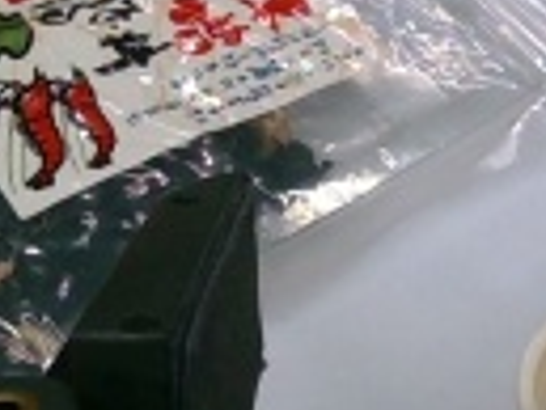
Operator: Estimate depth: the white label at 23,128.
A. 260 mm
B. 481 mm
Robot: A. 260 mm
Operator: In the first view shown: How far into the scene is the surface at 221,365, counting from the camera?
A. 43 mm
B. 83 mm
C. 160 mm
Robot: B. 83 mm
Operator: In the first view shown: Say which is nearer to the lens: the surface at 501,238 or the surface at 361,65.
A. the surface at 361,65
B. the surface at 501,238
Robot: B. the surface at 501,238
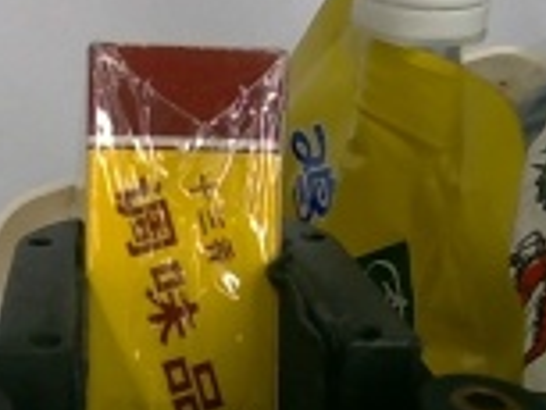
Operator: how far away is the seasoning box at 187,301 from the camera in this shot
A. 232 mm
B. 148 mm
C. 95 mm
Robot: C. 95 mm
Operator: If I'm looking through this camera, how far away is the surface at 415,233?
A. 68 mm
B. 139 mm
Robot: B. 139 mm
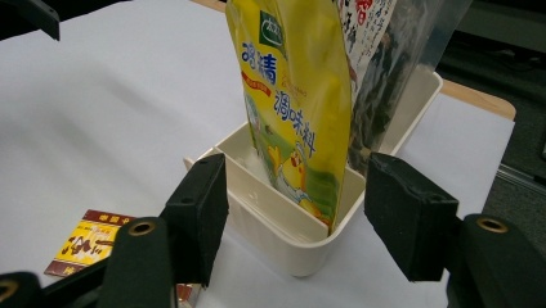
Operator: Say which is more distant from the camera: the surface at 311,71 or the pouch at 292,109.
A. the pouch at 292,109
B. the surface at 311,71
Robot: A. the pouch at 292,109
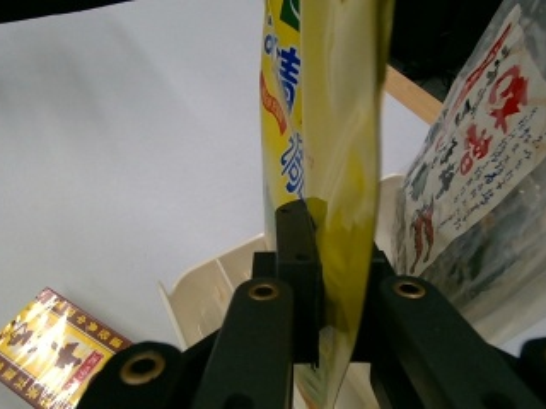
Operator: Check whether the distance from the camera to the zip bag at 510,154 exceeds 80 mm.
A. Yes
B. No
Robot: A. Yes
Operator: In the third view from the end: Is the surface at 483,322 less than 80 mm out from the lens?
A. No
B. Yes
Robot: A. No
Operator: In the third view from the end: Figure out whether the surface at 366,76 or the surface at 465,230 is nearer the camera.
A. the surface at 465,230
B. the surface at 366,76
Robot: A. the surface at 465,230
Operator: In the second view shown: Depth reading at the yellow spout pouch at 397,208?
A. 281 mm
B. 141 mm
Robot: B. 141 mm
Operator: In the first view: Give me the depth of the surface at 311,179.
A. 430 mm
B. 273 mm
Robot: B. 273 mm
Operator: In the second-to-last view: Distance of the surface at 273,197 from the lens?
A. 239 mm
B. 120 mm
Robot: A. 239 mm
